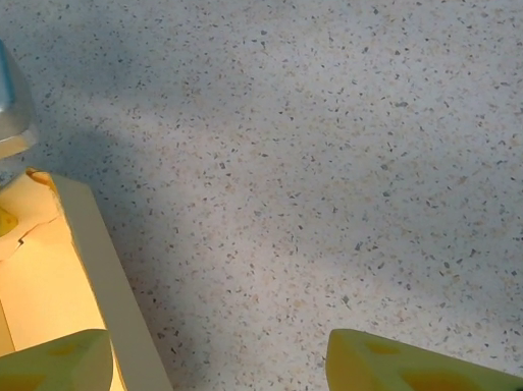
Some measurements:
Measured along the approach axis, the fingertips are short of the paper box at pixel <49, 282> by 134 mm.
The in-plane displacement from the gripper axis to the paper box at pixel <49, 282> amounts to 105 mm left and 86 mm down.
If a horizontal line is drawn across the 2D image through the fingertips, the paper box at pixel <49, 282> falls above it.
